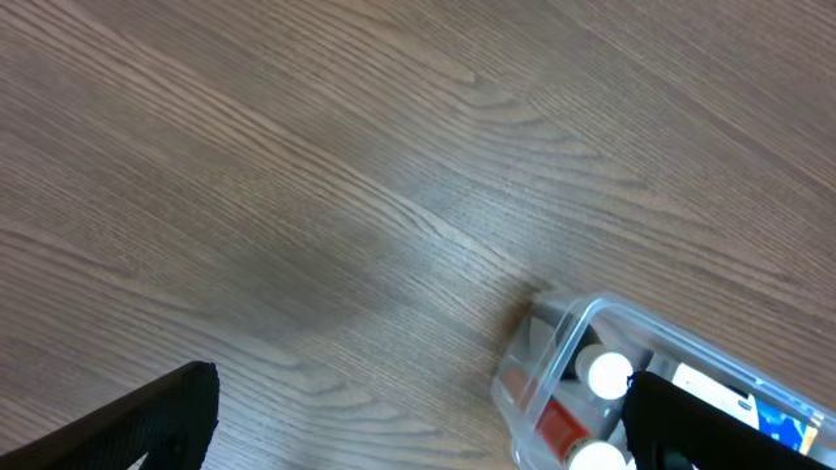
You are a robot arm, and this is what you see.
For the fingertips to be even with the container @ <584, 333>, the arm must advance 16 centimeters.
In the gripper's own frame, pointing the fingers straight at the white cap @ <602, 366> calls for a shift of 11 centimeters right and 11 centimeters down.
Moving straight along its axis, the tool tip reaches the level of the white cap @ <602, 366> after 13 centimeters.
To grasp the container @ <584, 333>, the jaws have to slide right.
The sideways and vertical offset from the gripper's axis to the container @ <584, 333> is 11 centimeters right and 12 centimeters down.
